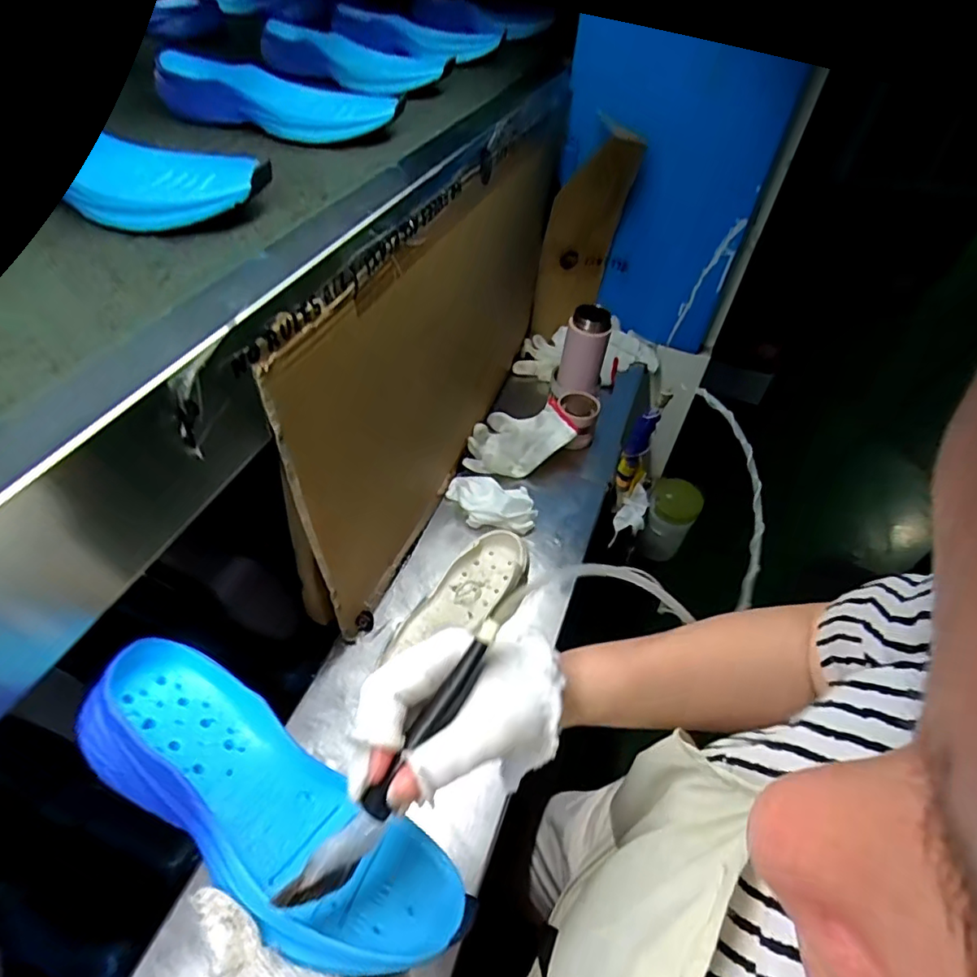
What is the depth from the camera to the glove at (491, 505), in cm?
78.6
